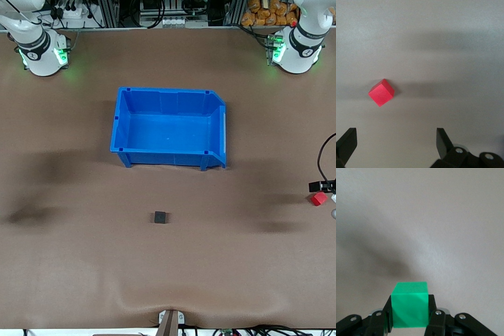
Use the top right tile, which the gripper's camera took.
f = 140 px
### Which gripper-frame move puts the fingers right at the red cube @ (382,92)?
Left: 3.0 cm, then up: 4.3 cm, then forward: 7.6 cm.

